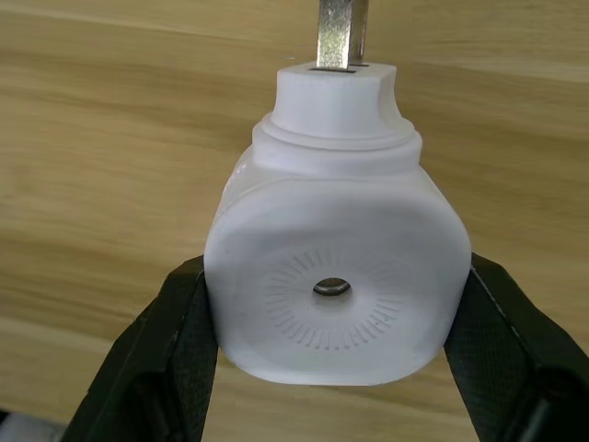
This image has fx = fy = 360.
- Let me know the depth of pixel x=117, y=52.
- 13.6 cm
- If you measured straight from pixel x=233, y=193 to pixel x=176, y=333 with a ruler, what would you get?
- 3.0 cm
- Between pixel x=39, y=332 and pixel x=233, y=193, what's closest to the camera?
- pixel x=233, y=193
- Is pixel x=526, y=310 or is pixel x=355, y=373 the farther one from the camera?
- pixel x=355, y=373
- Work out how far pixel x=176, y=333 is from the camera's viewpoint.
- 6.4 cm
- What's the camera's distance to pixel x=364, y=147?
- 6.7 cm
